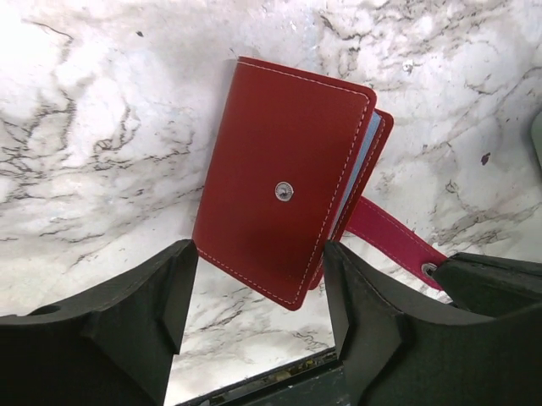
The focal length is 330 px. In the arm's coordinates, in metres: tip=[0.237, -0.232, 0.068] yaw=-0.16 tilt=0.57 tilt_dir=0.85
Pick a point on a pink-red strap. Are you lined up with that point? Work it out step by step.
Pink-red strap: at (369, 223)
Where the gripper would land: (251, 237)
Error right in the image ≈ 0.058 m
Error up in the image ≈ 0.002 m
Image right, in the arm's axes = (cos(yaw), sin(yaw)) = (cos(-0.16), sin(-0.16)) = (0.987, -0.159)
Image up, in the arm's axes = (-sin(yaw), cos(yaw)) = (0.159, 0.987)
Move = error right × image right + error up × image up = 0.058 × (0.987, -0.159) + 0.002 × (0.159, 0.987) = (0.058, -0.007) m
Target = tip + move = (0.237, -0.232) + (0.058, -0.007) = (0.295, -0.239) m
Length of the move = √(0.058² + (-0.007)²) = 0.058 m
Lined up (within 0.02 m)? 0.058 ≥ 0.02, so no
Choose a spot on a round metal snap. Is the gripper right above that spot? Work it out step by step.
Round metal snap: at (283, 189)
Where the gripper would land: (251, 237)
Error right in the image ≈ 0.014 m
Error up in the image ≈ 0.024 m
Image right, in the arm's axes = (cos(yaw), sin(yaw)) = (cos(-0.16), sin(-0.16)) = (0.987, -0.159)
Image up, in the arm's axes = (-sin(yaw), cos(yaw)) = (0.159, 0.987)
Move = error right × image right + error up × image up = 0.014 × (0.987, -0.159) + 0.024 × (0.159, 0.987) = (0.018, 0.021) m
Target = tip + move = (0.237, -0.232) + (0.018, 0.021) = (0.255, -0.211) m
Length of the move = √(0.018² + 0.021²) = 0.028 m
Lined up (within 0.02 m)? 0.028 ≥ 0.02, so no
